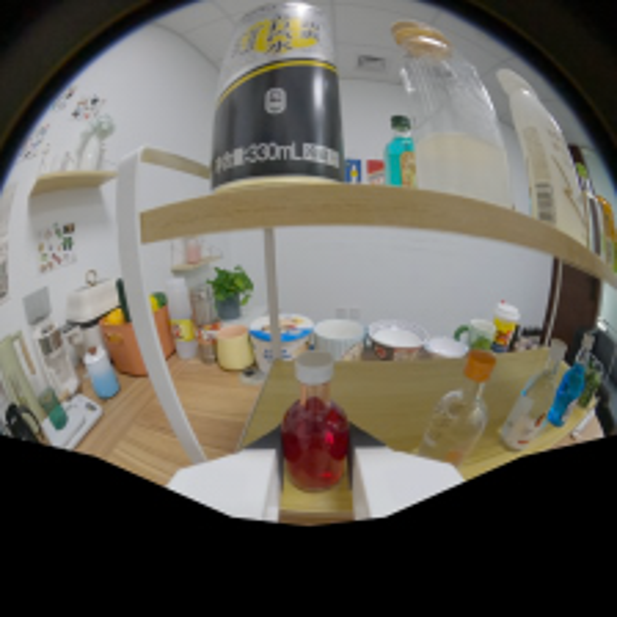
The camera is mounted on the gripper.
**Question:** Can you tell how much farther the camera is from the red bottle @ (315,442) than from the shelf @ (345,207), in cm? Roughly is fine.
**Answer:** It's 5 centimetres deeper.

**Question:** What depth does the camera see pixel (499,411) at, in cm? Roughly is fine.
**Answer:** Roughly 17 centimetres from the viewpoint.

**Question:** Check whether the distance from the camera to pixel (296,241) is below 450 centimetres.
**Answer:** yes

**Question:** Which sits in front relative to the camera, pixel (502,345) or pixel (378,431)?
**Answer:** Should be pixel (378,431).

**Question:** How do pixel (290,450) and pixel (254,263) compare, which is closer to the camera?
**Answer:** Closer: pixel (290,450)

**Question:** Pixel (422,287) — depth, in cm? Roughly is fine.
**Answer:** It's about 185 centimetres away.

**Question:** Estimate how far the shelf @ (345,207) lies from the red bottle @ (315,442) in the physical scene. Use cm. Roughly is fine.
**Answer:** Estimated: 10 centimetres.

